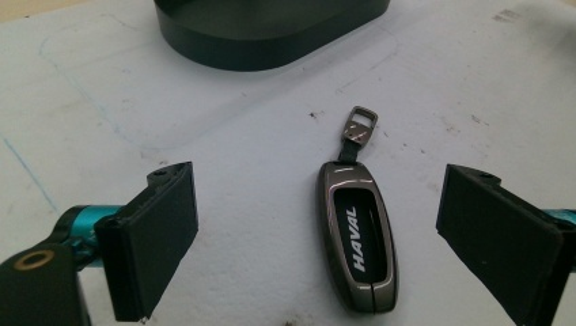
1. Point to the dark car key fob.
<360, 238>
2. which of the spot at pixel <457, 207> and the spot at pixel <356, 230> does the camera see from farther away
the spot at pixel <356, 230>
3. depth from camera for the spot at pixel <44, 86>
8.5 inches
